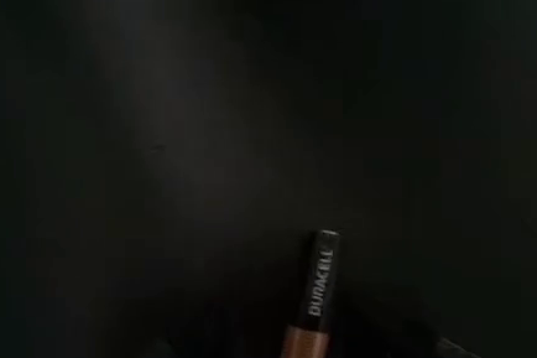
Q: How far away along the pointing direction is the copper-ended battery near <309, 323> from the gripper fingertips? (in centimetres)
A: 2.3 centimetres
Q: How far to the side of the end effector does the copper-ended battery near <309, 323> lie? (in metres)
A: 0.011 metres to the right
